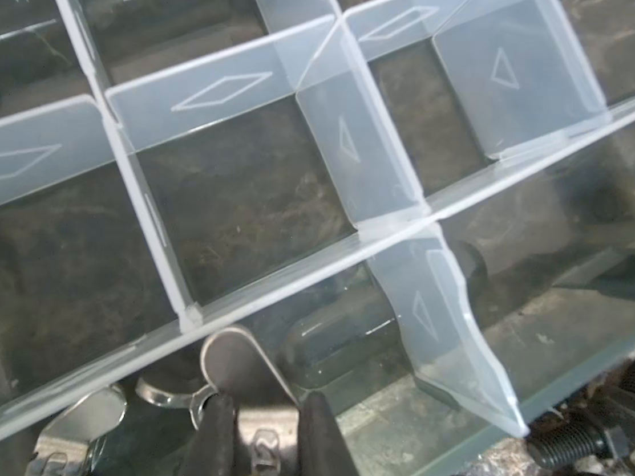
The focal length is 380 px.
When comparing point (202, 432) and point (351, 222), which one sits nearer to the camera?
point (202, 432)

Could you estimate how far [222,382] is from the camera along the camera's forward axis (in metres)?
0.097

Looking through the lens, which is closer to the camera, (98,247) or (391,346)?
(98,247)

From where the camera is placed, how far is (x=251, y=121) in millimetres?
158

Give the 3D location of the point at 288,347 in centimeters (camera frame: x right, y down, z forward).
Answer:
(-1.3, 4.0, 15.8)

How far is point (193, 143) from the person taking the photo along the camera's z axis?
0.150 metres

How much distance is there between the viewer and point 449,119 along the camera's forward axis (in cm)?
18.5

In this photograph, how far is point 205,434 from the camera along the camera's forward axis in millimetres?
80

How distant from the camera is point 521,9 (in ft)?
0.464

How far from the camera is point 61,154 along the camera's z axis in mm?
112

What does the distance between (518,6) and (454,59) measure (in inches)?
1.49

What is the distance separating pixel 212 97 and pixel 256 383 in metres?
0.085

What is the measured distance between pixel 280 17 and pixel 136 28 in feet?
0.203

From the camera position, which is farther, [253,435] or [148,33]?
[148,33]

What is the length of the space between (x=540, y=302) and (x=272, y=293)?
0.461ft

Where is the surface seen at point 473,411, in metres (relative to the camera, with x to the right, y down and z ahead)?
(0.048, 0.051, 0.137)

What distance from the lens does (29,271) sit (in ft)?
0.433
